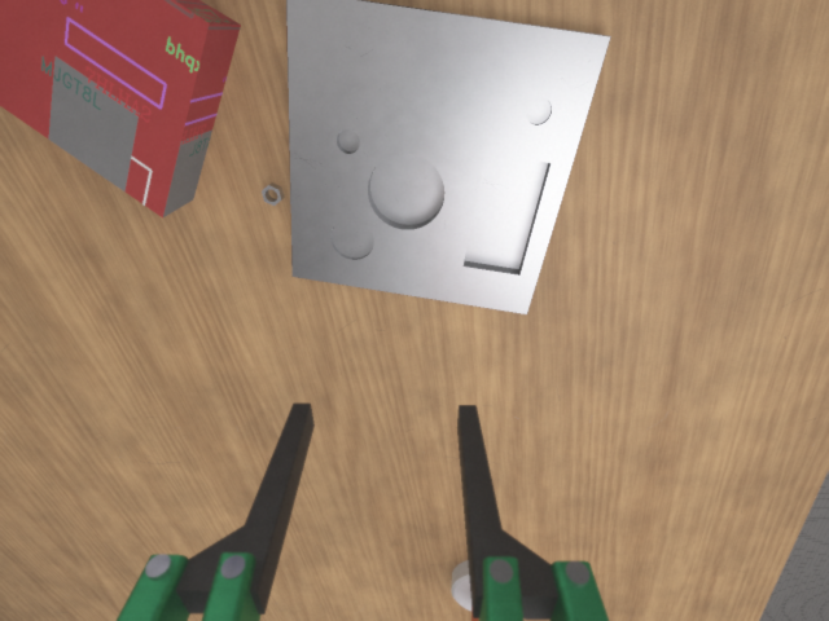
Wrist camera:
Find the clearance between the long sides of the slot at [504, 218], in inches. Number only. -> 1.6
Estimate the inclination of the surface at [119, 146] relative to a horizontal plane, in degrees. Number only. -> 14
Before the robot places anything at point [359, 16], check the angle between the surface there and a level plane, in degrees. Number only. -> 0
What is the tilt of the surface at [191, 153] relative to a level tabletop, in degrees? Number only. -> 90
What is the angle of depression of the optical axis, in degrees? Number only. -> 58
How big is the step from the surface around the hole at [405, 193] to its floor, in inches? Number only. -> 0.4
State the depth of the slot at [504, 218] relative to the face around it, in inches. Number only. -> 0.4
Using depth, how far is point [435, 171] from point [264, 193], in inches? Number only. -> 4.7
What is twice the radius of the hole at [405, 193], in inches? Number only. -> 2.0
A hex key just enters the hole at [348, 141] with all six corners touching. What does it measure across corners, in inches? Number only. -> 0.6
